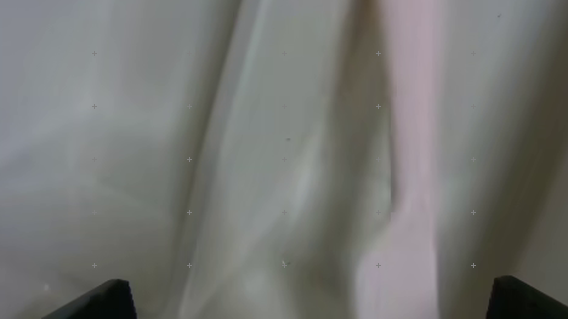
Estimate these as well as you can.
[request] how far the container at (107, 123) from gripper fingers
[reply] 127 mm
